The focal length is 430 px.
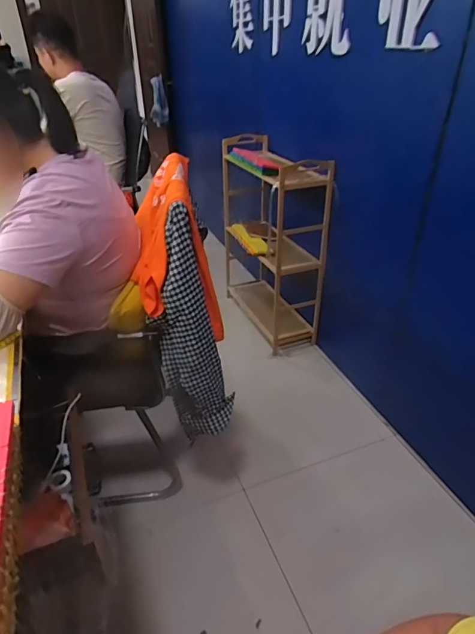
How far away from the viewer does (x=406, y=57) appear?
111.4 centimetres

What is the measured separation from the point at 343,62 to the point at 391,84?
0.249m

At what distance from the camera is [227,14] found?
2102 mm

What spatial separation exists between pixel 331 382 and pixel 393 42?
3.795ft

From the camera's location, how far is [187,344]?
39.17 inches

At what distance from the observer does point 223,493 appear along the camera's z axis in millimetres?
1335

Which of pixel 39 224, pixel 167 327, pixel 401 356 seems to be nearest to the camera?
pixel 39 224

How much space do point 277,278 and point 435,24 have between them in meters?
0.868

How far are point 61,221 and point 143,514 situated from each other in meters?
0.877

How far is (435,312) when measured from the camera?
1.179 m

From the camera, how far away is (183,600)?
1.101 meters

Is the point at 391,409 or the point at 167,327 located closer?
the point at 167,327

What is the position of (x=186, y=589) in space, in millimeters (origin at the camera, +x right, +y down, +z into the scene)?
(-134, 713, 1121)

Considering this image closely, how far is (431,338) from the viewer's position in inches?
49.30

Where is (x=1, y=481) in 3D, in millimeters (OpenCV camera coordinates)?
(-260, 181, 473)

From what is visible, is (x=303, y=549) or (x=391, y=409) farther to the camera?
(x=391, y=409)

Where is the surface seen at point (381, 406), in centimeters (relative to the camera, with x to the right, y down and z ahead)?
(52.3, 32.7, 156.1)

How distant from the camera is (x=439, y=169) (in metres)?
1.045

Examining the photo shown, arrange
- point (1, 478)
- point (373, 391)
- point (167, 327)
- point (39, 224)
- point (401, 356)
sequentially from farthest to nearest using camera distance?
point (373, 391) > point (401, 356) > point (167, 327) > point (39, 224) > point (1, 478)

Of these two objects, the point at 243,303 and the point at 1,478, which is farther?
the point at 243,303

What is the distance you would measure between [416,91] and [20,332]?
1104 mm

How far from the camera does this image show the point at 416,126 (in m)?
1.117

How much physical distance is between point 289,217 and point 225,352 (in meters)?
0.682
